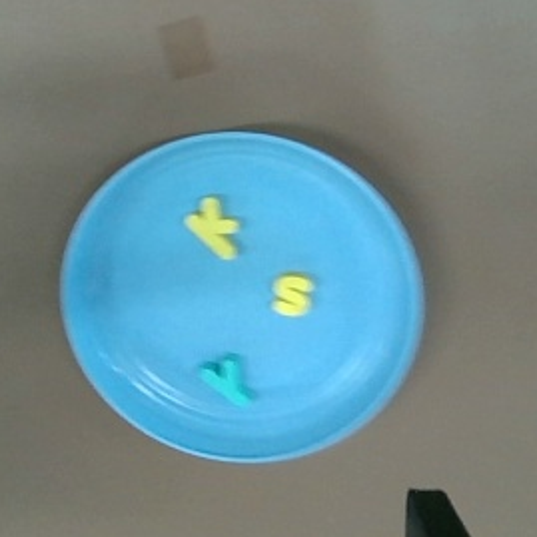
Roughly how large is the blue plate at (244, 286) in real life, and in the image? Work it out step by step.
Physical size ≈ 19.7 cm
Edges: (62, 297), (422, 297)
Size in the image = 422 - 62 = 360 px
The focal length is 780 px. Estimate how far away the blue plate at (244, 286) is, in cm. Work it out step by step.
Depth = focal length * physical size / size in the image = 780 * 19.7 / 360 = 42.7 cm
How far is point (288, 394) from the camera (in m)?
0.460
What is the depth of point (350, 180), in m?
0.400
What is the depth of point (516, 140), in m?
0.409
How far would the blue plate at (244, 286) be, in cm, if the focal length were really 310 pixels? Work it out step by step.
Depth = focal length * physical size / size in the image = 310 * 19.7 / 360 = 17.0 cm
